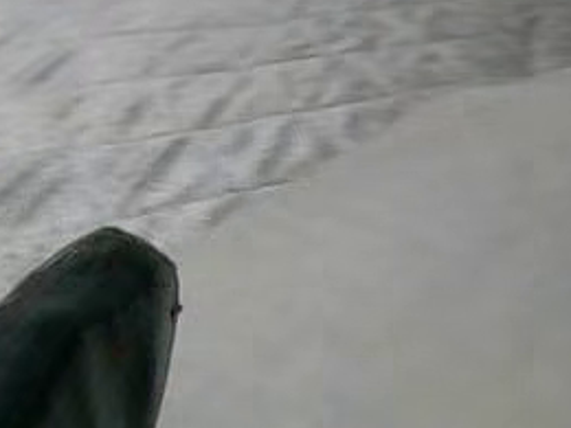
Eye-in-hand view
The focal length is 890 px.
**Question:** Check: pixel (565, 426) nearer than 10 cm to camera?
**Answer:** no

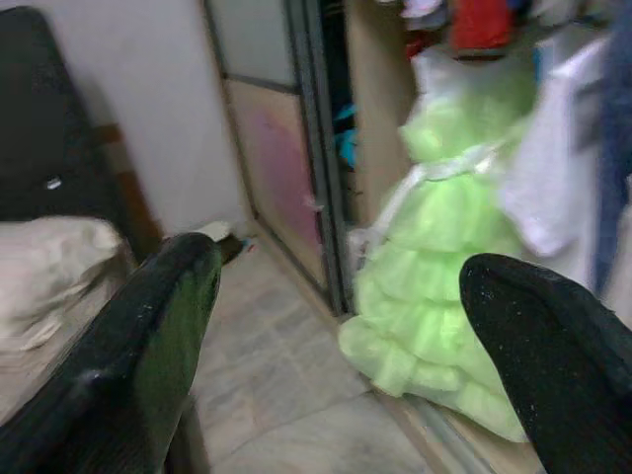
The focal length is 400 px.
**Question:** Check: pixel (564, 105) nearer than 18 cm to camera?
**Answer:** no

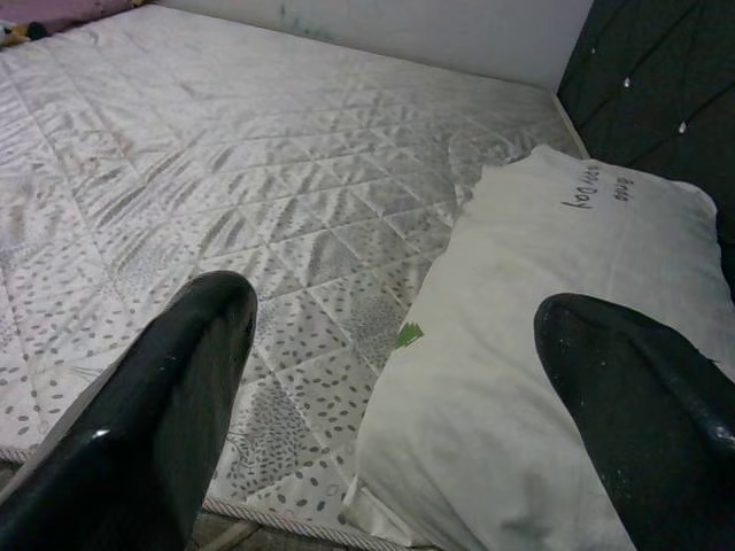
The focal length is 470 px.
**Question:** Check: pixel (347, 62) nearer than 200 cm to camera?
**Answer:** yes

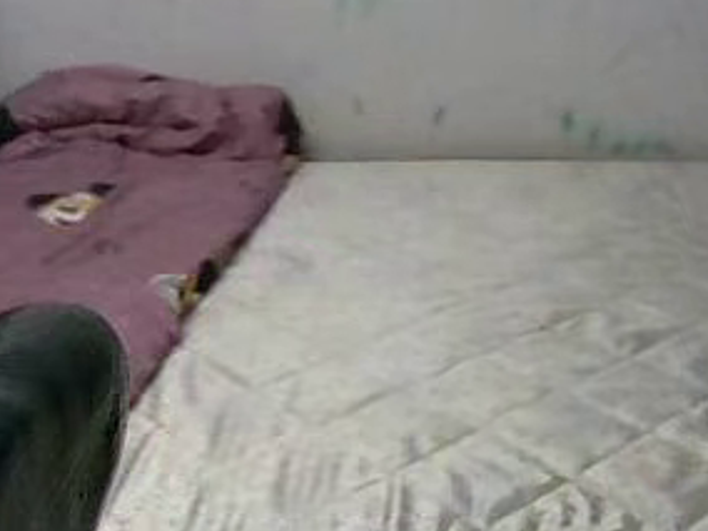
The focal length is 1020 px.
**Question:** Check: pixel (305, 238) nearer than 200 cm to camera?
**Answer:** yes

